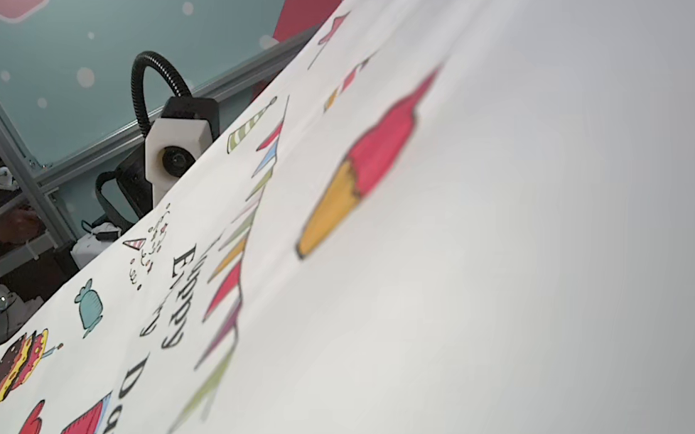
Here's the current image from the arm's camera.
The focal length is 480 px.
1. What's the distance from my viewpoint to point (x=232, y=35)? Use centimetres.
Estimated at 68.4 centimetres.
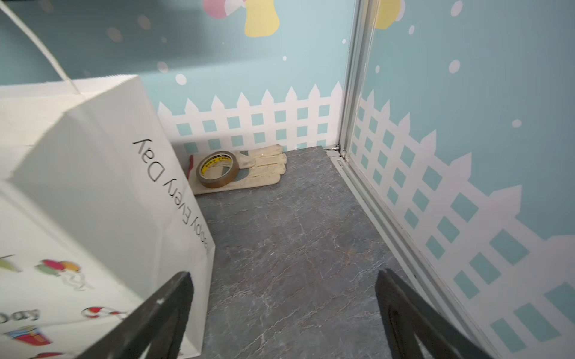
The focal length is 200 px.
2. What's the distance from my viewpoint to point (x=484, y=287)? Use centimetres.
Estimated at 26.5 centimetres.
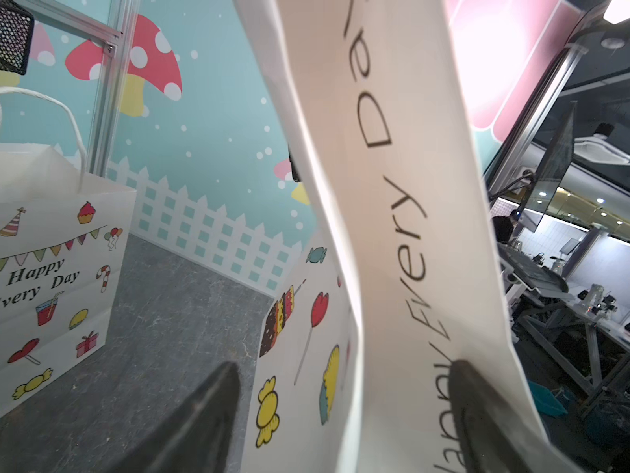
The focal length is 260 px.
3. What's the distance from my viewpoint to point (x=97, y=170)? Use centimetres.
Estimated at 80.1 centimetres.
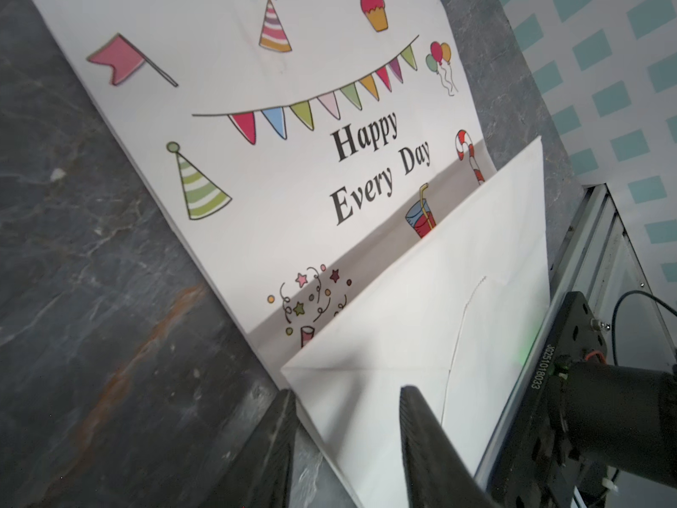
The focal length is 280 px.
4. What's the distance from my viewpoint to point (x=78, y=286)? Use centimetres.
Estimated at 9.4 centimetres.
